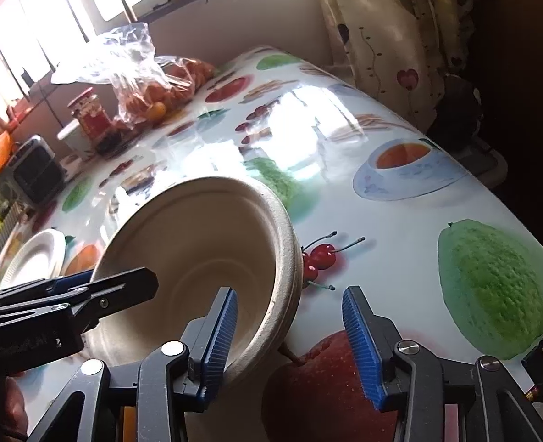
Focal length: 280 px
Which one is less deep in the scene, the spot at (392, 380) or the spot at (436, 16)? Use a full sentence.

Between the spot at (392, 380) and the spot at (436, 16), the one more in the foreground is the spot at (392, 380).

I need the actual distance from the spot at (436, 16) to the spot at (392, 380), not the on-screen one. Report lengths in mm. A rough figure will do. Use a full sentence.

The spot at (392, 380) lies at a distance from the spot at (436, 16) of about 922 millimeters.

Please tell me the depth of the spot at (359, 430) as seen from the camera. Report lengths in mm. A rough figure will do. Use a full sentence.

Looking through the camera, the spot at (359, 430) is about 103 millimeters away.

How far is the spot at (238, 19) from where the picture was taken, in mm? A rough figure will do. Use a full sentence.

The distance from the camera to the spot at (238, 19) is 593 millimeters.

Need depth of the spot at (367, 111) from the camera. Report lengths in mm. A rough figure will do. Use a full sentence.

The spot at (367, 111) sits 264 millimeters from the camera.

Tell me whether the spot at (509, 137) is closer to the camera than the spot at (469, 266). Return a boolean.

false

